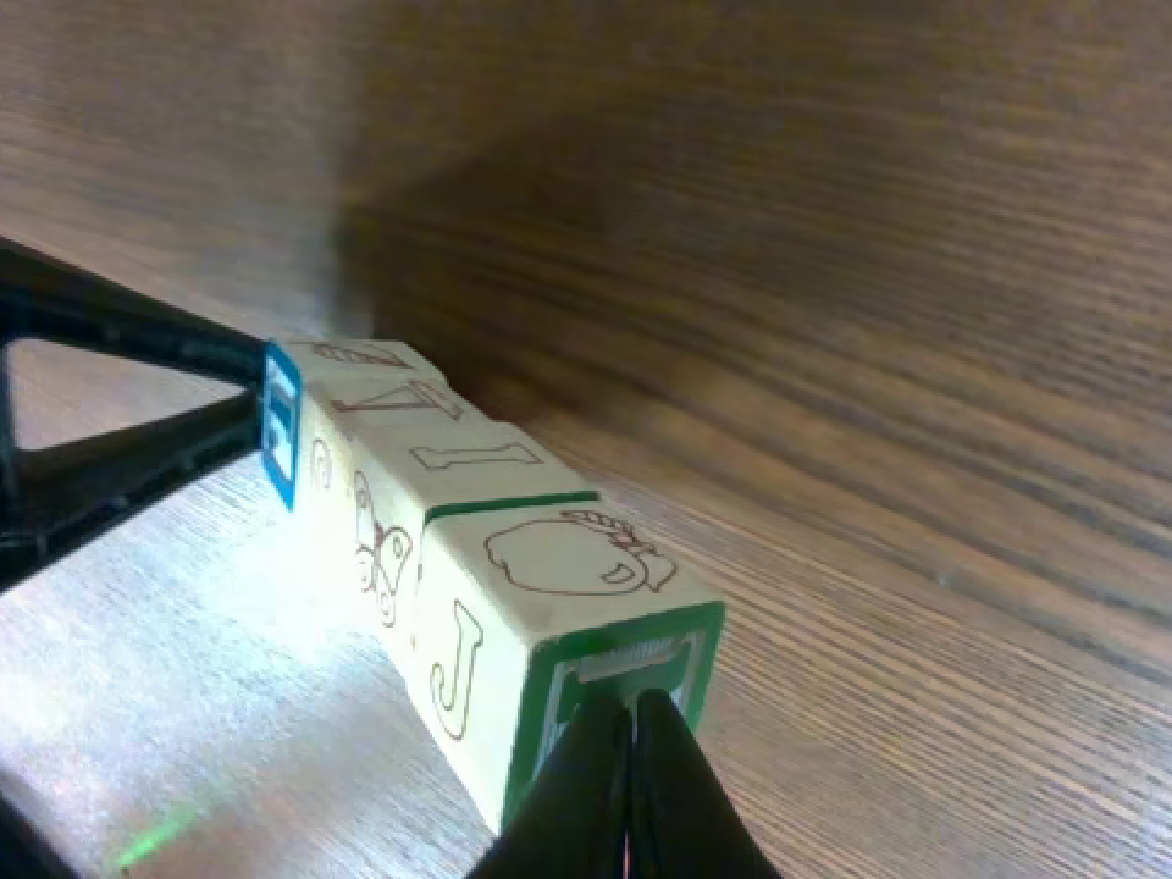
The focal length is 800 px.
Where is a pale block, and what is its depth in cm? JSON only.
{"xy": [548, 577], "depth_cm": 9.7}
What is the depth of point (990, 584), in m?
0.13
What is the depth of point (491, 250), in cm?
17.2
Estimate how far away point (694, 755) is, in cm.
7.5
